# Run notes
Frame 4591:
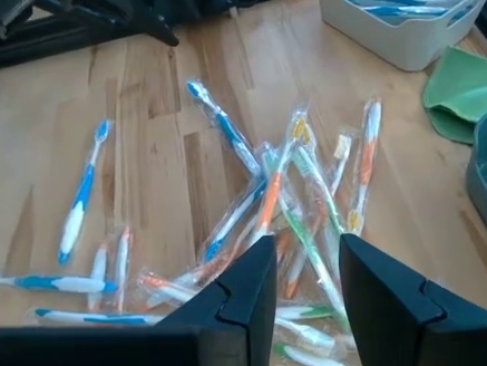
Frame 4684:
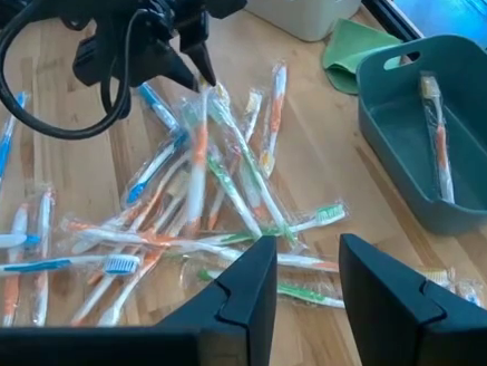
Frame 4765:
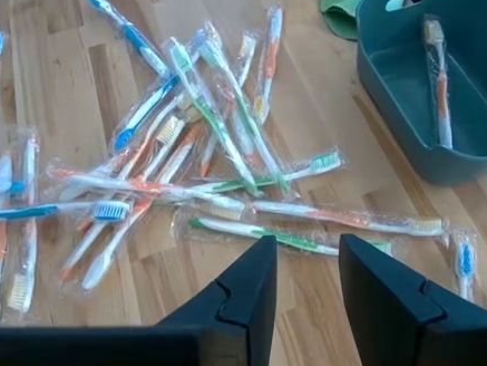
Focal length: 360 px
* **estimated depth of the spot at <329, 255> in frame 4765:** 31.5cm
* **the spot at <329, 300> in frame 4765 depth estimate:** 29.9cm
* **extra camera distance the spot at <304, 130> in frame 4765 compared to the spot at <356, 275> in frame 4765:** 29.0cm
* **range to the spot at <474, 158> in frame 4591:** 29.8cm
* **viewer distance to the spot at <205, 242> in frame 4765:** 33.3cm
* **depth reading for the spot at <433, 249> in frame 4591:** 32.4cm
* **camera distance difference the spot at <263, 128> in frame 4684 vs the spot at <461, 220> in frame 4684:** 14.0cm
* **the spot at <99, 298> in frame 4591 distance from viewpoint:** 36.1cm
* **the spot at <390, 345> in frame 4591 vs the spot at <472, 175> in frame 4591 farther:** the spot at <472, 175> in frame 4591
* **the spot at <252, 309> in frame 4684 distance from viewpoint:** 6.2cm
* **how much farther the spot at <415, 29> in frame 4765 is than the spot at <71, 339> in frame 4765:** 35.3cm
